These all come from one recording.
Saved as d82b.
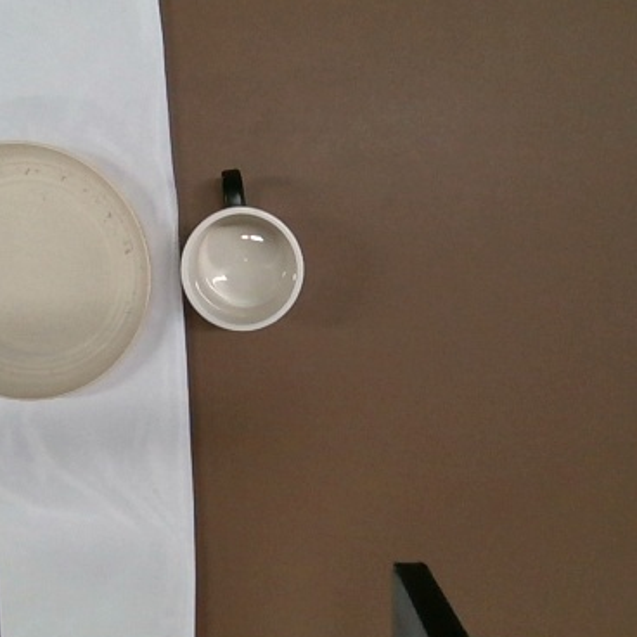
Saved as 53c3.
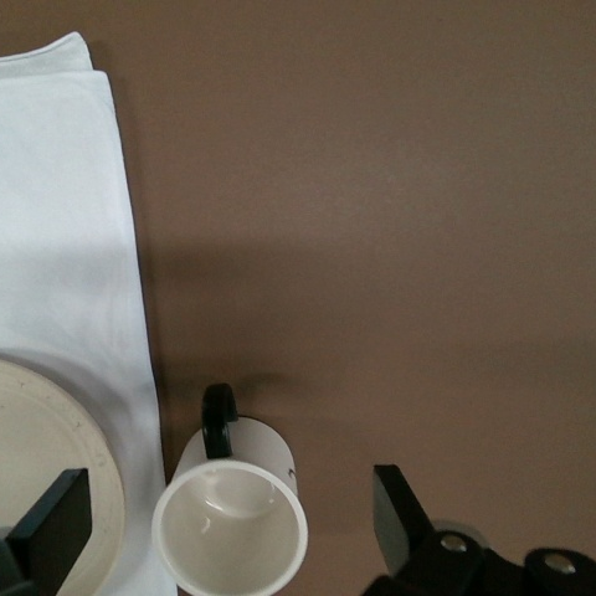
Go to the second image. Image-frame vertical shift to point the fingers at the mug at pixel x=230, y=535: Down
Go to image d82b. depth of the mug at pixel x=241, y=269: 59.3 centimeters
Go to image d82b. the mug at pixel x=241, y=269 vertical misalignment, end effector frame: Up 6.6 centimeters
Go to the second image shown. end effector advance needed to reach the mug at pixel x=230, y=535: 17.6 centimeters
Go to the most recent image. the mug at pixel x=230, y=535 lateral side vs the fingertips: Left
